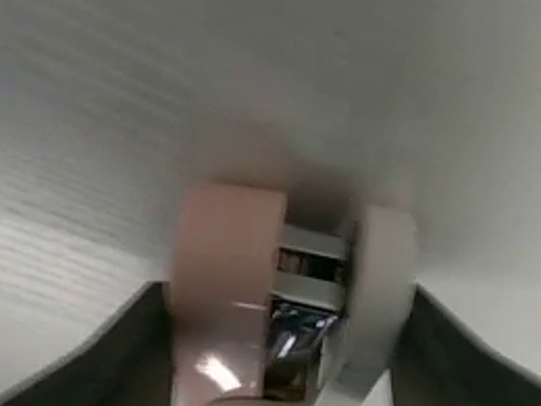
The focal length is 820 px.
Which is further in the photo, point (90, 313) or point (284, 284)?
point (90, 313)

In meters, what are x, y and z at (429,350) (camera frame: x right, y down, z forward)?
(0.021, 0.019, 0.107)

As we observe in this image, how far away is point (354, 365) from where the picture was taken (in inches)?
5.11

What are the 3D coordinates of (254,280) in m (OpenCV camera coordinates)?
(-0.002, 0.011, 0.121)

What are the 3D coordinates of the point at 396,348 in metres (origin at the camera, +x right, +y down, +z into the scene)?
(0.016, 0.019, 0.106)

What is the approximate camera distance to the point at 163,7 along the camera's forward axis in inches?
4.03

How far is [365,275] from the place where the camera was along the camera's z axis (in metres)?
0.124

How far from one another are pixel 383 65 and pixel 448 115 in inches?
0.52

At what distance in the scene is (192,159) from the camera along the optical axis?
12.9 centimetres

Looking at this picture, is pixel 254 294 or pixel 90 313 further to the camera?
pixel 90 313

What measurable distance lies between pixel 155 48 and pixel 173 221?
0.143ft

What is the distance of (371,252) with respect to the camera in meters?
0.125

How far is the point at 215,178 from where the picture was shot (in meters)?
0.132

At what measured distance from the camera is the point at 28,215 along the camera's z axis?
149 millimetres

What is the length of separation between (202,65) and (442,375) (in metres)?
0.051

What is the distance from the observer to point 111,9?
0.104m

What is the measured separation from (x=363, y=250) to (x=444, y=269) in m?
0.029

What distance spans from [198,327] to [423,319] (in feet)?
0.112

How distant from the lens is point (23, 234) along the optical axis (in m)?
0.155

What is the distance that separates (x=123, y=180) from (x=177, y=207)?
11 mm
